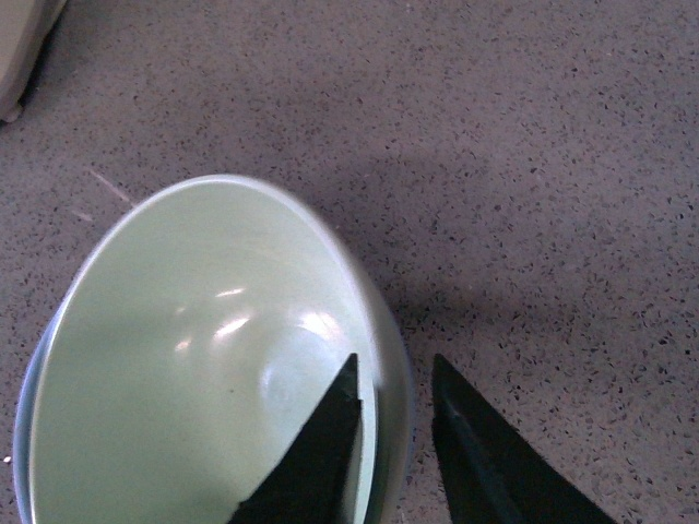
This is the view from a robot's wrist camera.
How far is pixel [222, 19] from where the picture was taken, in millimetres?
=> 242
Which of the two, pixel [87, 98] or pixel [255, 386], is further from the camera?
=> pixel [87, 98]
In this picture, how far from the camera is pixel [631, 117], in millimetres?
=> 180
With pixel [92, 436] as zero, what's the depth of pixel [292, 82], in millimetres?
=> 72
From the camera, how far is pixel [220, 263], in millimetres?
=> 162
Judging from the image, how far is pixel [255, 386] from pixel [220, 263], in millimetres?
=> 50
